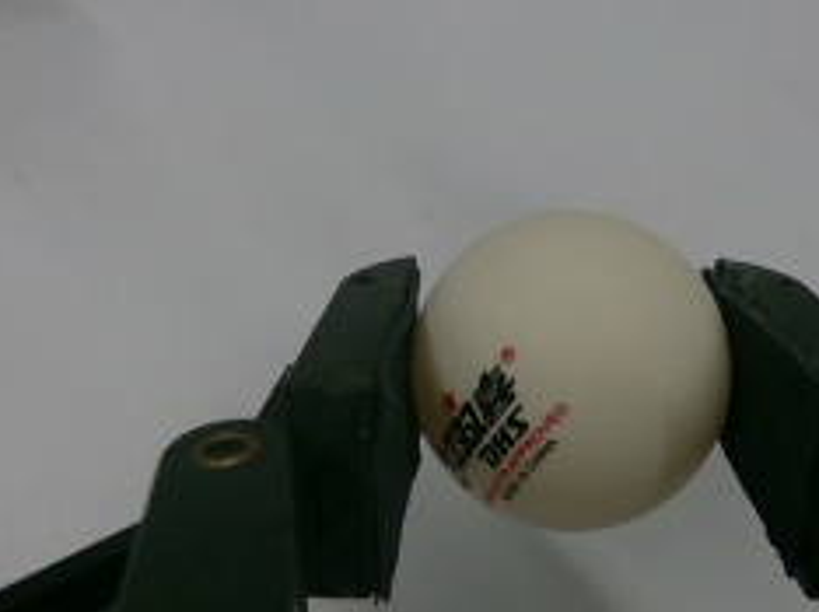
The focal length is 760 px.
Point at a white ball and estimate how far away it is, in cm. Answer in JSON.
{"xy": [572, 351], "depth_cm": 7.3}
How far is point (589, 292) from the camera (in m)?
0.076
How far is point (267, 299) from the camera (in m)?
0.162
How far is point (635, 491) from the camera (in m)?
0.078
